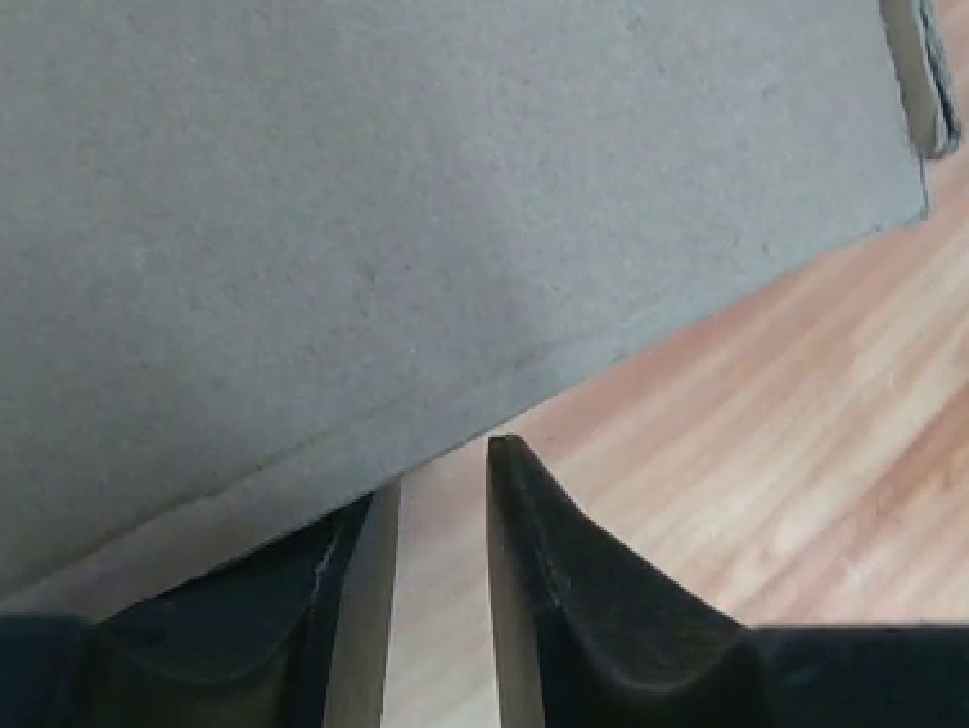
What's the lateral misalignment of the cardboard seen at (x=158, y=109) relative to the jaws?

2.5 centimeters left

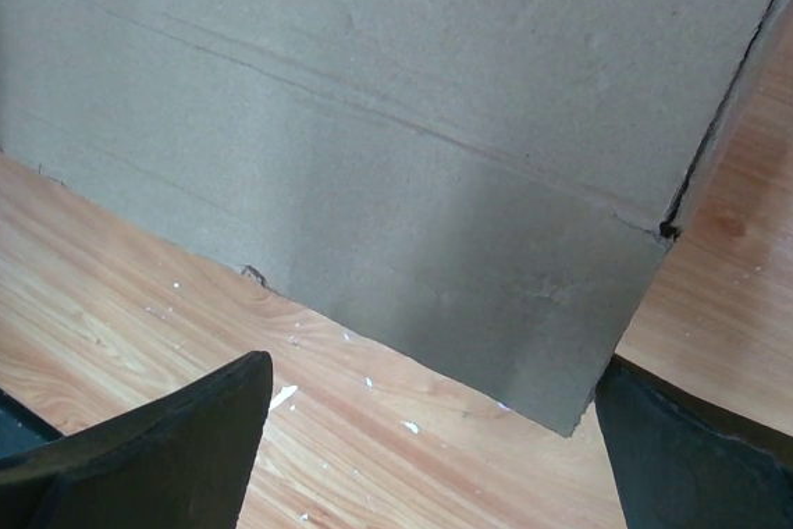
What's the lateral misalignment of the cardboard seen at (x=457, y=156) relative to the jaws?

1.1 centimeters right

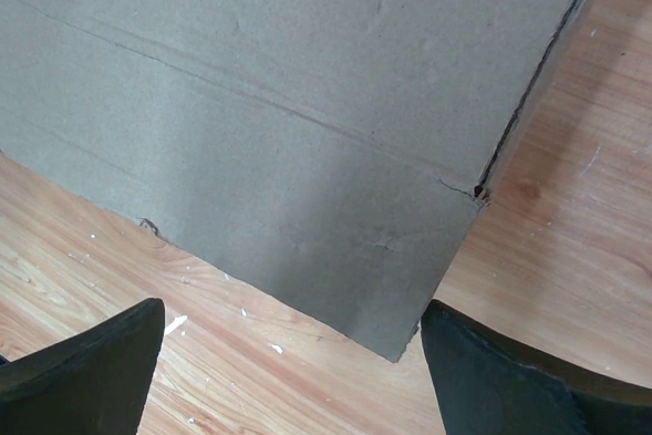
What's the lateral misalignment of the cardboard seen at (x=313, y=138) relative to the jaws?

1.2 centimeters right

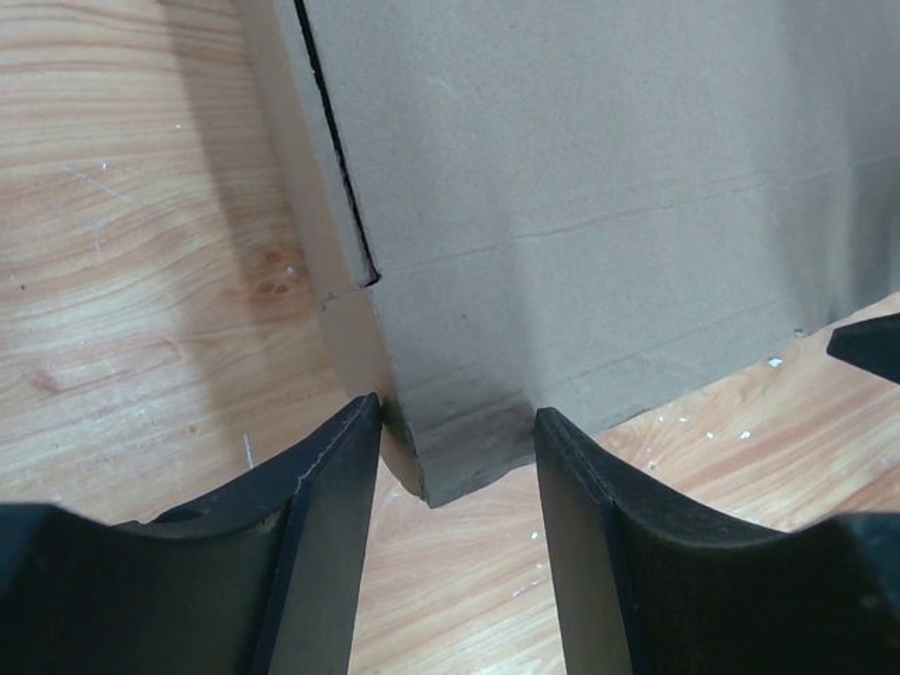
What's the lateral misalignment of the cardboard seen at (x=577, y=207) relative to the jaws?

3.5 centimeters right

